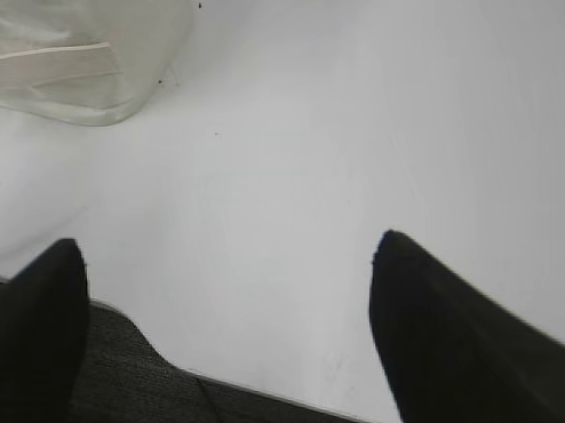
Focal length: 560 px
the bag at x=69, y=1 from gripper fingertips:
24.3 cm
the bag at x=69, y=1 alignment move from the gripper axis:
8.5 cm to the left, 2.6 cm up
